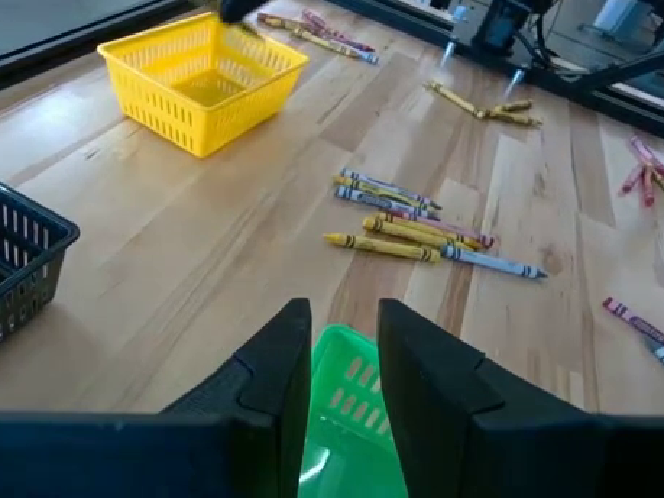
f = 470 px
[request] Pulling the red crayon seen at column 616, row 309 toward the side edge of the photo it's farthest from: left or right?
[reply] left
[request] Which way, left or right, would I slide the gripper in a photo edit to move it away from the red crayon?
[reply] left
